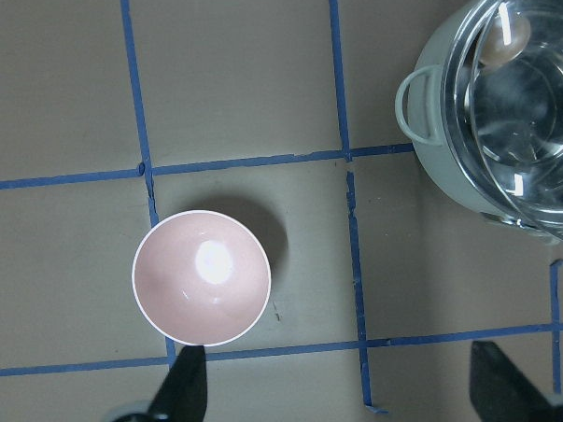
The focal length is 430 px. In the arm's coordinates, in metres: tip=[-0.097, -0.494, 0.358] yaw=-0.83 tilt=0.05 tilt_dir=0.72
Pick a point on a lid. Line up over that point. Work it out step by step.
Lid: pixel (534, 72)
Going straight down, the gripper lands at: (313, 227)
Offset right in the picture ≈ 0.238 m
Offset up in the picture ≈ 0.170 m
Picture right, in the arm's axes = (cos(yaw), sin(yaw)) = (cos(-0.83), sin(-0.83)) = (0.675, -0.738)
Picture up, in the arm's axes = (-sin(yaw), cos(yaw)) = (0.738, 0.675)
Move = offset right * picture right + offset up * picture up = 0.238 * (0.675, -0.738) + 0.170 * (0.738, 0.675) = (0.286, -0.061) m
New position = tip + move = (-0.097, -0.494) + (0.286, -0.061) = (0.189, -0.555) m
Distance to move = sqrt(0.286^2 + (-0.061)^2) = 0.292 m
Already lined up (within 0.02 m)? 0.292 >= 0.02, so no
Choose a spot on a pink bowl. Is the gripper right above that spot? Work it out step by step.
Pink bowl: pixel (202, 279)
Going straight down, the gripper lands at: (313, 227)
Offset right in the picture ≈ -0.137 m
Offset up in the picture ≈ -0.060 m
Picture right, in the arm's axes = (cos(yaw), sin(yaw)) = (cos(-0.83), sin(-0.83)) = (0.675, -0.738)
Picture up, in the arm's axes = (-sin(yaw), cos(yaw)) = (0.738, 0.675)
Move = offset right * picture right + offset up * picture up = -0.137 * (0.675, -0.738) + (-0.060) * (0.738, 0.675) = (-0.137, 0.061) m
New position = tip + move = (-0.097, -0.494) + (-0.137, 0.061) = (-0.234, -0.433) m
Distance to move = sqrt((-0.137)^2 + 0.061^2) = 0.150 m
Lined up (within 0.02 m)? 0.150 >= 0.02, so no
